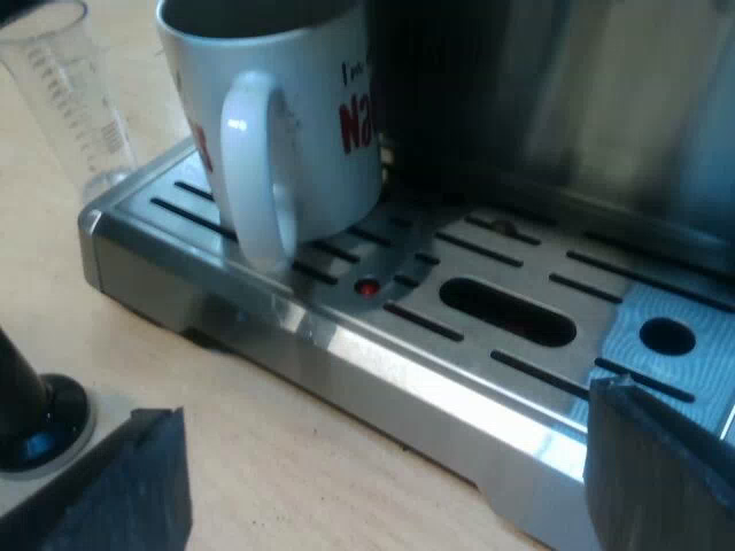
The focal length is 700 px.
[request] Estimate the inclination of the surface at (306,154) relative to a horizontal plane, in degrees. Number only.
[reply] 87
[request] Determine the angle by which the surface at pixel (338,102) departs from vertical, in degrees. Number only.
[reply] 0
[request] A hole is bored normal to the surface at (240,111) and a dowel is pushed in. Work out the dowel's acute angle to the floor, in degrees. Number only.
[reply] 69
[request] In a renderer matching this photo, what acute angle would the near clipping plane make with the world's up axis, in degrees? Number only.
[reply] 43
